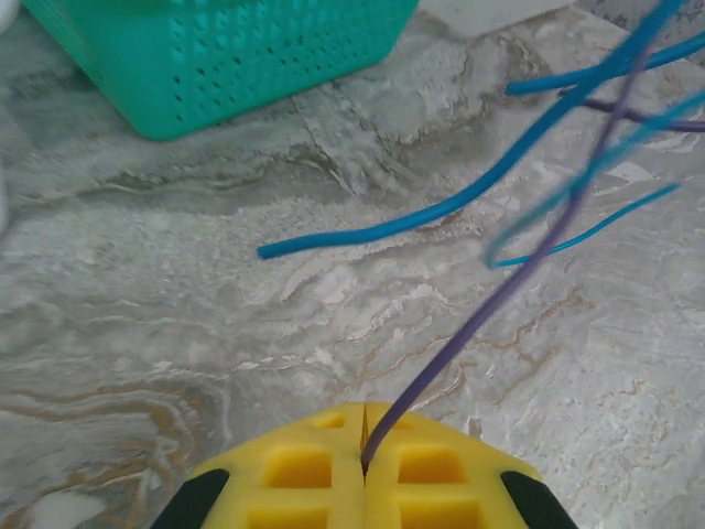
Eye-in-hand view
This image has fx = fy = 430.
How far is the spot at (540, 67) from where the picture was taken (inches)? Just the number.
14.3
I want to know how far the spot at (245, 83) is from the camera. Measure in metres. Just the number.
0.236
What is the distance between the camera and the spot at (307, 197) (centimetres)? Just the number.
23.6
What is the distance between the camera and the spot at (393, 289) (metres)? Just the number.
0.211
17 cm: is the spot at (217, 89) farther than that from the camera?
yes
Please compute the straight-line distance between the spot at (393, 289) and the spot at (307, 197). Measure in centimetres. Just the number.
7.0
